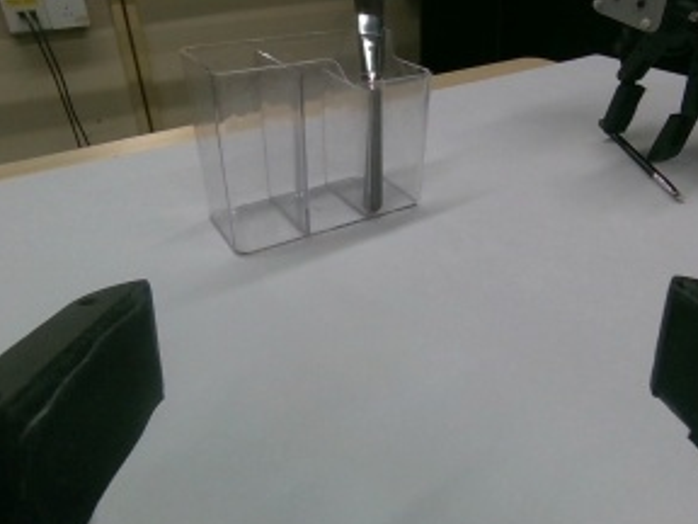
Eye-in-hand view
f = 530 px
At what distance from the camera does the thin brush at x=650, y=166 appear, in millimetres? The thin brush at x=650, y=166 sits about 381 millimeters away.
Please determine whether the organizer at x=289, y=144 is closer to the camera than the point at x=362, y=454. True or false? False.
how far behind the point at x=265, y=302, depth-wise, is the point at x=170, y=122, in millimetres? 1251 millimeters behind.
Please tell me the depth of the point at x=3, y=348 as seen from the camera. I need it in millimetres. 236 millimeters or so.
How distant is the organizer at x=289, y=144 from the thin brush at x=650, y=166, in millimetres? I get 274 millimeters.
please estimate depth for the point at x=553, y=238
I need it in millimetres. About 311 millimeters from the camera.
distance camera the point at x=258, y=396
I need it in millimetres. Looks like 213 millimeters.
